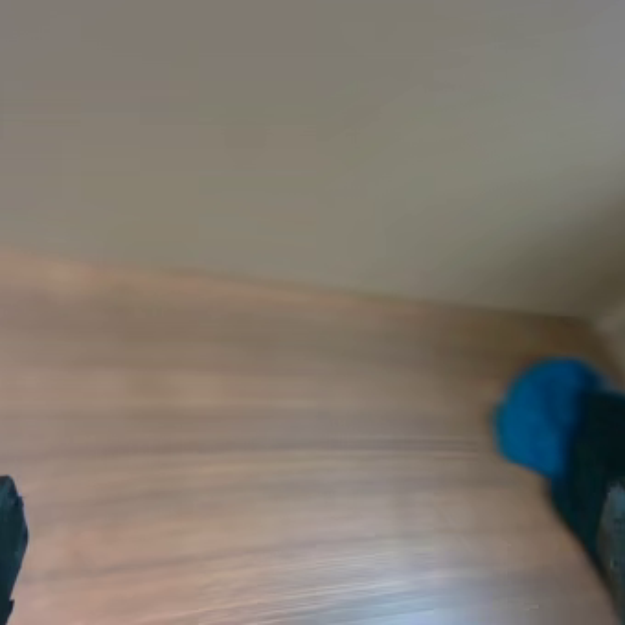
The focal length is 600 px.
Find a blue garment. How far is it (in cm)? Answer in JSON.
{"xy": [539, 412], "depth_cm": 84.2}
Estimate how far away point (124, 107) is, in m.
0.505
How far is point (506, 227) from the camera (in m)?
0.770
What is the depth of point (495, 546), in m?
0.678
